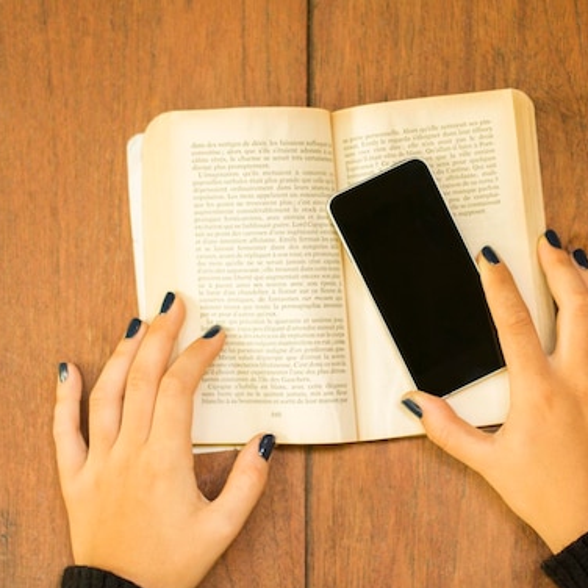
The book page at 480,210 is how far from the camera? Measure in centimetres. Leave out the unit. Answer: 74.5
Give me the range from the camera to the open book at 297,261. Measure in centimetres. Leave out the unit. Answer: 74.0
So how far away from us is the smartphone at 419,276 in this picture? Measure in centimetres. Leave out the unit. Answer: 73.8
